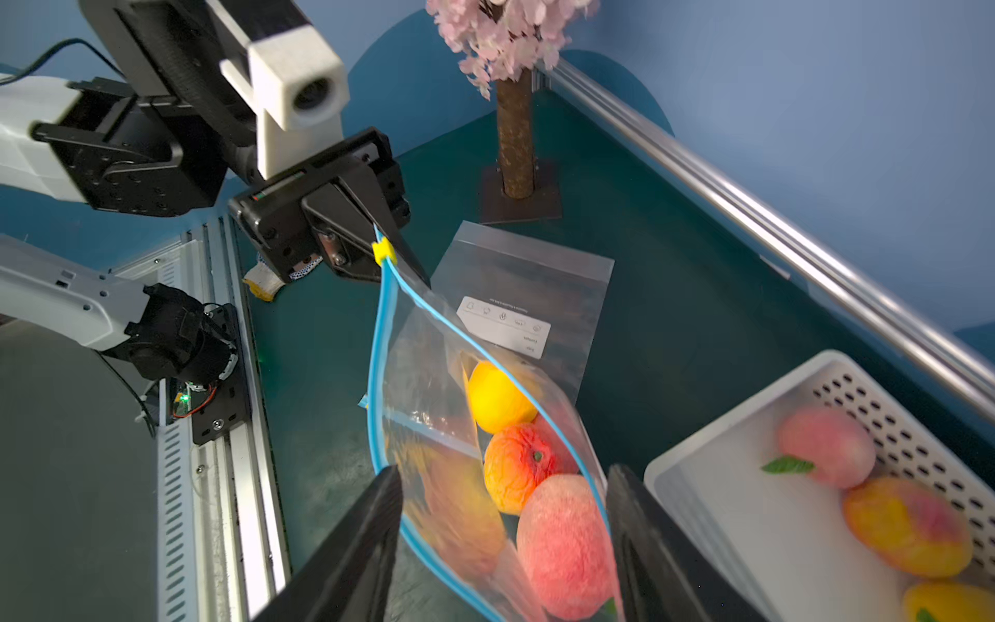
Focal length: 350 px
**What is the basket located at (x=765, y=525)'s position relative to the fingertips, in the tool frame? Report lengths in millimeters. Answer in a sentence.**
277 millimeters right, 278 millimeters down and 164 millimeters forward to get there.

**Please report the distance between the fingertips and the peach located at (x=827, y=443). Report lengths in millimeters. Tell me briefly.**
418 millimeters.

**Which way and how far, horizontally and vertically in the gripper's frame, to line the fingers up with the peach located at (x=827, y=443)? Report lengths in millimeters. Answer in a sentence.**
To line the gripper up with the peach located at (x=827, y=443) in its own frame, it should move 323 millimeters right and 191 millimeters down.

